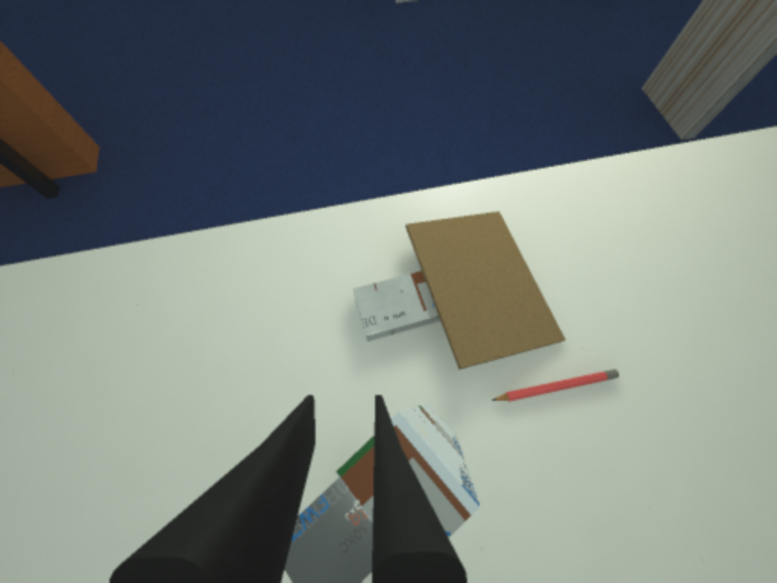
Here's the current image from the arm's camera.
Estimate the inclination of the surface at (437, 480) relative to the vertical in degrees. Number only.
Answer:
78
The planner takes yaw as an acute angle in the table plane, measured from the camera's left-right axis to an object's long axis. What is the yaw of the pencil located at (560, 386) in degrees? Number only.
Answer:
12
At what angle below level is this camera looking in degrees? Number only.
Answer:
66
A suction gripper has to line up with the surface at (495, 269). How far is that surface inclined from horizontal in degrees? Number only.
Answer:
10
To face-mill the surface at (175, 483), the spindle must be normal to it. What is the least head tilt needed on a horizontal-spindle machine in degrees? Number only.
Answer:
90
